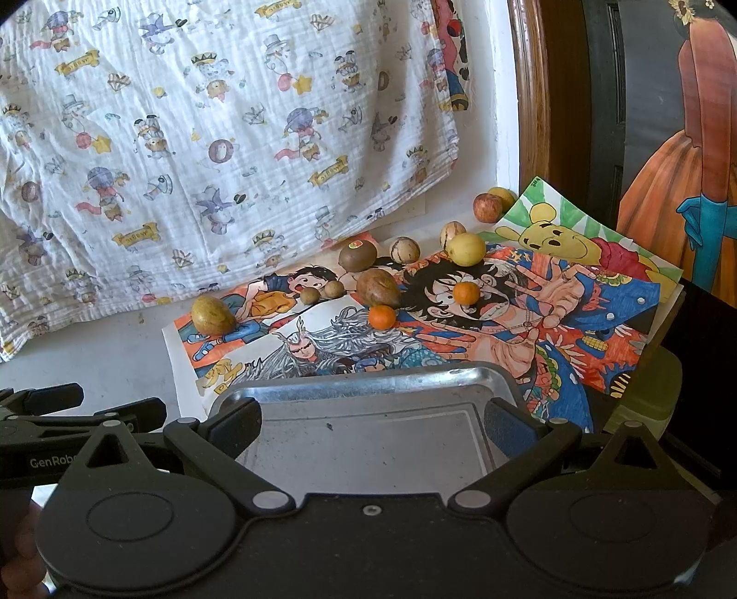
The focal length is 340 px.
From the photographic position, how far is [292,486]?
0.267 metres

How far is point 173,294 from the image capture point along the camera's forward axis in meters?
0.479

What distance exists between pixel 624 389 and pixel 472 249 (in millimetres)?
312

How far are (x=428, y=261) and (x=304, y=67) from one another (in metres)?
0.373

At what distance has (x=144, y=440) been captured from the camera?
0.075 metres

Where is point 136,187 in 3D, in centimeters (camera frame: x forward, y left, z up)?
(37.3, 32.7, 18.1)

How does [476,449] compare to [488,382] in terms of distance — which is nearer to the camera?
[476,449]

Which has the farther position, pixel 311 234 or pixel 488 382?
pixel 311 234

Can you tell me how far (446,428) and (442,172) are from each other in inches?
19.99

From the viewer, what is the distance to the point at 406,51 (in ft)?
1.543

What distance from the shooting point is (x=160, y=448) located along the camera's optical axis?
2.88 inches

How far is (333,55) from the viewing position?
0.405 metres

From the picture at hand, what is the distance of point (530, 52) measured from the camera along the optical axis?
1.566 feet

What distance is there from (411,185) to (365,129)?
147 mm

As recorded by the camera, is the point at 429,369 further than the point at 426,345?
No

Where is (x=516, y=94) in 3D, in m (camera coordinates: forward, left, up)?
(0.577, -0.308, 0.476)

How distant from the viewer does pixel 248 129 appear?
0.409 metres

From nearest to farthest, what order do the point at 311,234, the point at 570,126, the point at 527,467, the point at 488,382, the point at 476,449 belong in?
the point at 527,467, the point at 476,449, the point at 488,382, the point at 311,234, the point at 570,126

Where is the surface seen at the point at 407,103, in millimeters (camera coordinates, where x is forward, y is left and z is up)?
(522, -63, 377)

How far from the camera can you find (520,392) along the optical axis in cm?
32.3

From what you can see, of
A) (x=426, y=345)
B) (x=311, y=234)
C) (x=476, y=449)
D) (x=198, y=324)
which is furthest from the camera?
(x=311, y=234)

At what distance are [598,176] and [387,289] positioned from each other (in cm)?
69.3

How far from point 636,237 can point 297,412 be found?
2.843 feet
